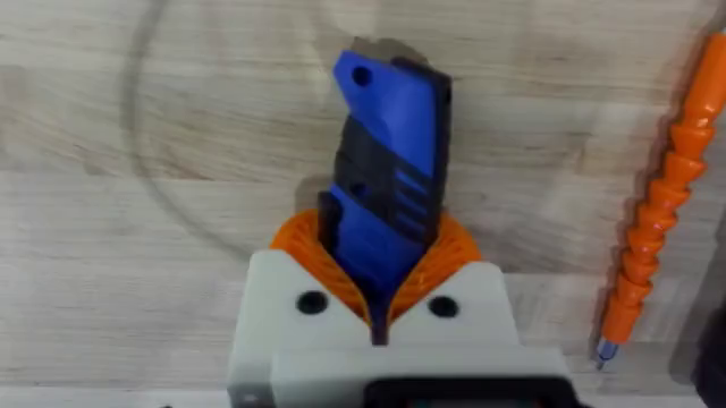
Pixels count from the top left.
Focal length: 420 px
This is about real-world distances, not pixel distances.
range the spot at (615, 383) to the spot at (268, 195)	0.24 m
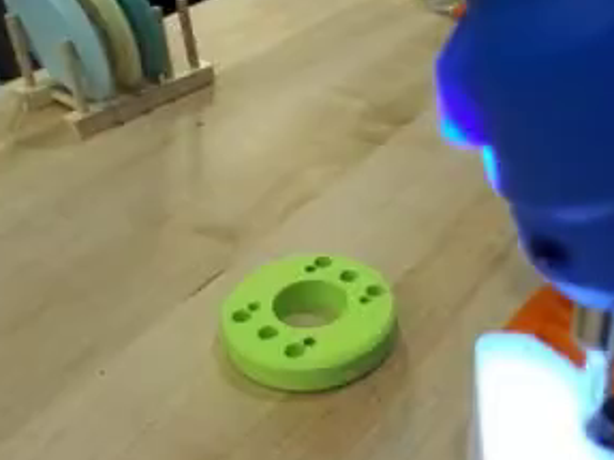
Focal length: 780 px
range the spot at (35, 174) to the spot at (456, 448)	0.36 m
